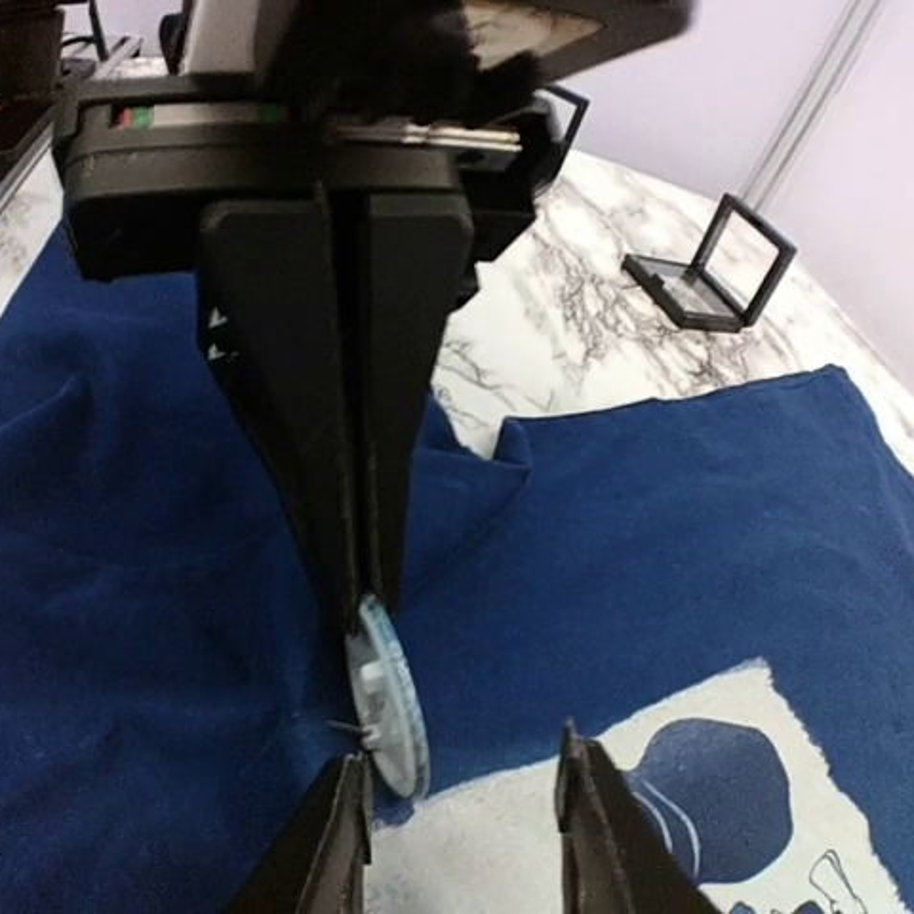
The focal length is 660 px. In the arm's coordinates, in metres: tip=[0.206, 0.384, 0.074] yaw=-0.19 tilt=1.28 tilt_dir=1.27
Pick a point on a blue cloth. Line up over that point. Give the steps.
Blue cloth: at (98, 680)
Going straight down, the gripper lands at: (365, 851)
Error right in the picture ≈ -0.069 m
Error up in the picture ≈ 0.030 m
Picture right, in the arm's axes = (cos(yaw), sin(yaw)) = (cos(-0.19), sin(-0.19)) = (0.982, -0.189)
Picture up, in the arm's axes = (-sin(yaw), cos(yaw)) = (0.189, 0.982)
Move = error right × picture right + error up × picture up = -0.069 × (0.982, -0.189) + 0.030 × (0.189, 0.982) = (-0.062, 0.043) m
Goal = tip + move = (0.206, 0.384) + (-0.062, 0.043) = (0.144, 0.427) m
Distance to move = √((-0.062)² + 0.043²) = 0.075 m
Already lined up (within 0.02 m)? 0.075 ≥ 0.02, so no
